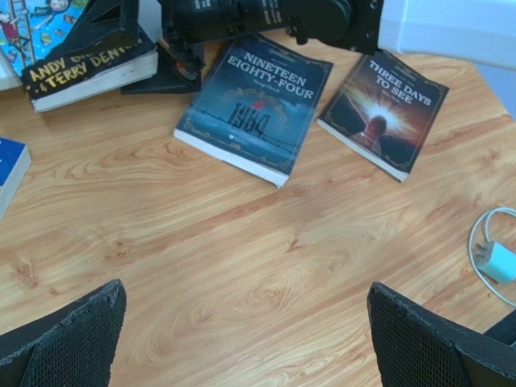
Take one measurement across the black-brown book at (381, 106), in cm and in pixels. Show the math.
Physical span ~ 14.7 cm
Edges: (343, 81), (426, 137)
Apparent span = sqrt((426 - 343)**2 + (137 - 81)**2) = 100 px
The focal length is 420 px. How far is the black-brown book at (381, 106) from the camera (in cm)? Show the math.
Depth = focal length * physical span / apparent span = 420 * 14.7 / 100 = 61.7 cm
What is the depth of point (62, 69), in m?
0.392
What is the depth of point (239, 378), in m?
0.422
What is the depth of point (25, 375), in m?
0.083
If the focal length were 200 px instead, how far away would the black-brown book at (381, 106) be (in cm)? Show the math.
Depth = focal length * physical span / apparent span = 200 * 14.7 / 100 = 29.4 cm
